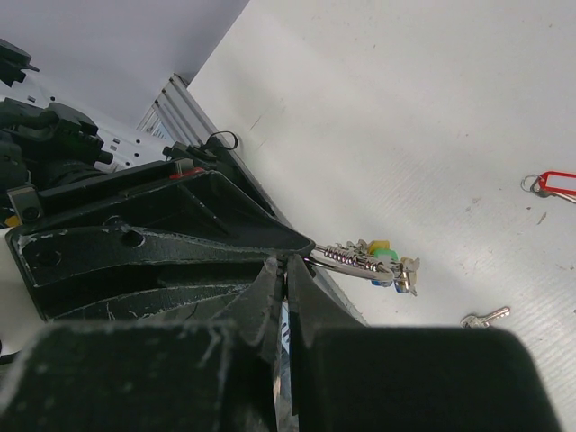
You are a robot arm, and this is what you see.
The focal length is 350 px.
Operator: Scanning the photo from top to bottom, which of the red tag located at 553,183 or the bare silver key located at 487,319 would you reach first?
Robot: the red tag
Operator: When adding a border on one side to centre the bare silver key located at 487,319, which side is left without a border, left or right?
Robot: left
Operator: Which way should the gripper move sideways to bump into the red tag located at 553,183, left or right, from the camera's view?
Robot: right
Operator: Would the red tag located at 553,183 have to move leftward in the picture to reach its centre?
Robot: yes
